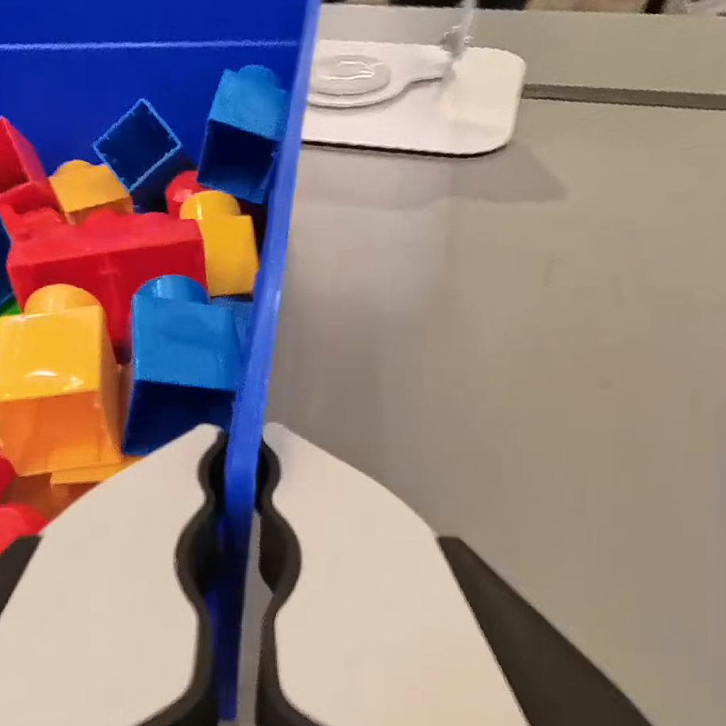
**Question:** Which has more distance from the camera: point x=63, y=64 or point x=675, y=174?
**Answer:** Point x=675, y=174.

**Question:** Compute the depth of point x=289, y=570 in camera coordinates. Report lengths in centimetres. Round it. Don't use digits.
**Answer:** Nine centimetres.

**Question:** How far is point x=124, y=412 from where the picture was taken? Report lengths in centimetres. Round it. Don't use digits.
**Answer:** Eighteen centimetres.

**Question:** I want the one farther from the camera, point x=485, y=176 or point x=536, y=523.
**Answer:** Point x=485, y=176.

